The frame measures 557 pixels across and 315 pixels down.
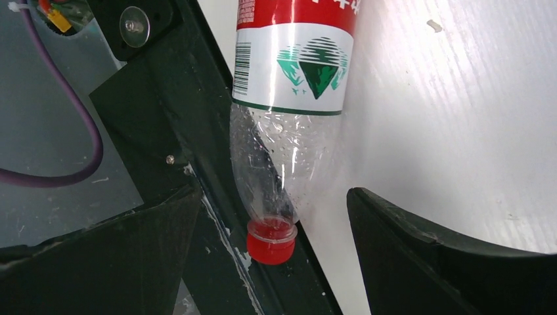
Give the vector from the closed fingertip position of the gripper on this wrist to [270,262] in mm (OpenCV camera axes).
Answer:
(-1, 50, 31)

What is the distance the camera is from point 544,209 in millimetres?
161

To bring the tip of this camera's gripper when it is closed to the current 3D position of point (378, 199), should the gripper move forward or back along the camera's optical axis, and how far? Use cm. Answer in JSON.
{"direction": "back", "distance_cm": 3.1}

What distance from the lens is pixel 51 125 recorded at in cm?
29.1

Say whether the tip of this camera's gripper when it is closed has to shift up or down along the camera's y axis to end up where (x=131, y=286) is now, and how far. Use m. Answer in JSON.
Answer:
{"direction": "down", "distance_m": 0.020}

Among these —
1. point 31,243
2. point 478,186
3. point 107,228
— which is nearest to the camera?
point 107,228

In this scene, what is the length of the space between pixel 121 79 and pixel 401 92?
8.85 inches

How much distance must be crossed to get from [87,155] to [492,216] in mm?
343

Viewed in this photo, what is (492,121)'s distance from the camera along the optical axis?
0.160 m

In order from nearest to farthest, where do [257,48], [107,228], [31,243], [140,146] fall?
[107,228] → [257,48] → [140,146] → [31,243]

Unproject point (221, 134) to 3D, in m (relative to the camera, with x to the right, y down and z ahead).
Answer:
(-0.043, -0.017, 0.224)

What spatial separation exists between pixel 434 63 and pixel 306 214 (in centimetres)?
13.1

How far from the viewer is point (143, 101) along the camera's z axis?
0.242 m

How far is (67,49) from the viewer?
0.854 ft

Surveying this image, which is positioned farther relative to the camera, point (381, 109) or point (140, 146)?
point (140, 146)

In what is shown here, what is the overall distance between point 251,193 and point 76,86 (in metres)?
0.222

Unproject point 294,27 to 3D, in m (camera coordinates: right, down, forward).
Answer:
(0.008, -0.058, 0.129)

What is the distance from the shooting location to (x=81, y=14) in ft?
0.788

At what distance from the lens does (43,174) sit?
0.314 metres

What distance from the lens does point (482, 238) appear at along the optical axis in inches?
6.93

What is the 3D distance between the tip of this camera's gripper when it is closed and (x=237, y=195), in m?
0.090

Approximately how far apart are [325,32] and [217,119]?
11.9 centimetres

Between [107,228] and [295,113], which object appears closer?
[107,228]

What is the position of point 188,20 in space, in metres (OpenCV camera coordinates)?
(-0.066, -0.102, 0.212)

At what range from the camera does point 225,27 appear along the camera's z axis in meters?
0.203

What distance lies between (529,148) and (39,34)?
40.0 cm

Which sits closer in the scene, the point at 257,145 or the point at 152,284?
the point at 152,284
